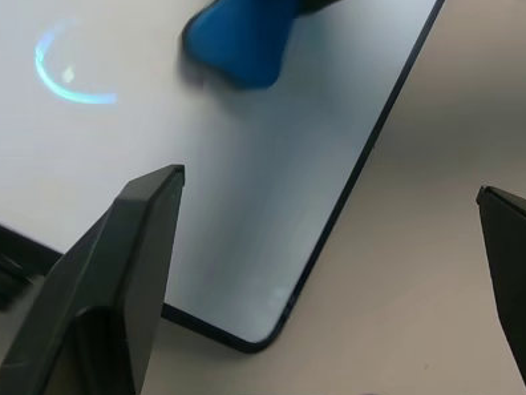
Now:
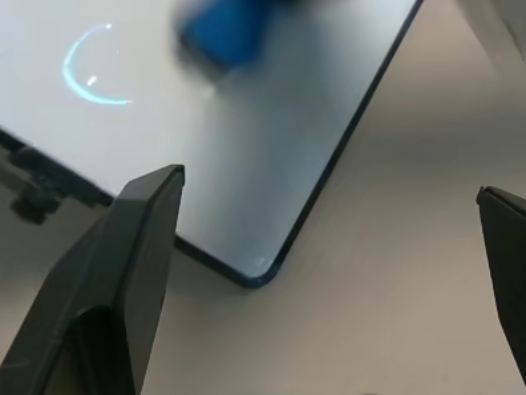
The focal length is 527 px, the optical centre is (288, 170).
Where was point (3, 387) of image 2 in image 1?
on the gripper
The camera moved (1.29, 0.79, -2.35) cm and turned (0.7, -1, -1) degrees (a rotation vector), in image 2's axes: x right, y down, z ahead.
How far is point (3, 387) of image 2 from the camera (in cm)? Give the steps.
In image 1: it moves with the camera, so can't triangulate
Estimated depth ≈ 6.4 cm
